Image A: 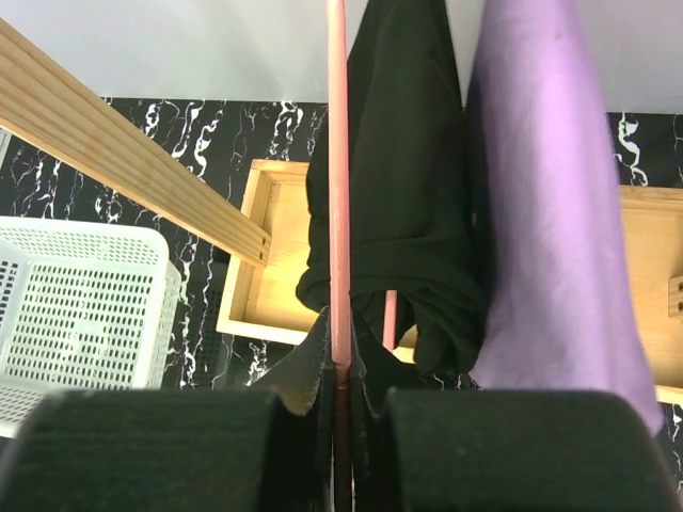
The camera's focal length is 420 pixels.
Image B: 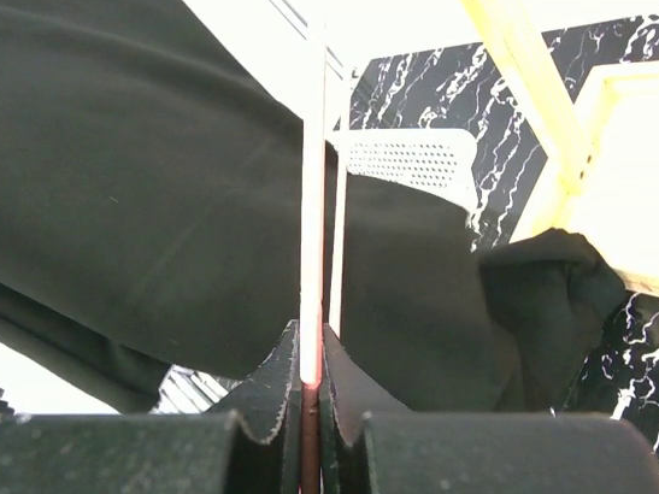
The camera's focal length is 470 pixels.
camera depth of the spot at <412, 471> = 31 mm.
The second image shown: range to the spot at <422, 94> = 826 mm.
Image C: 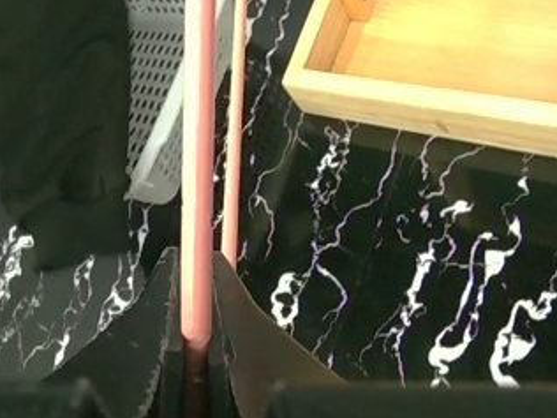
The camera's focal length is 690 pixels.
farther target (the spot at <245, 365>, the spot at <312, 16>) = The spot at <312, 16>.
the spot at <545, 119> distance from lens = 480 mm.
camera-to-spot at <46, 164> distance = 576 mm.
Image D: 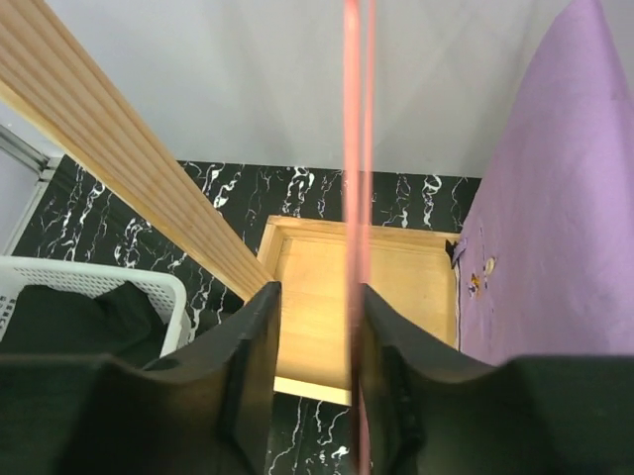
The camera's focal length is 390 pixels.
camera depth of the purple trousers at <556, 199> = 222 mm.
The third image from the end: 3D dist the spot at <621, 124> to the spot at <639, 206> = 113 mm.
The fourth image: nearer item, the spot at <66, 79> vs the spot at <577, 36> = The spot at <66, 79>.
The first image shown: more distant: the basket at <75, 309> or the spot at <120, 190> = The basket at <75, 309>.
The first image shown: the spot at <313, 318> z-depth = 557 mm.
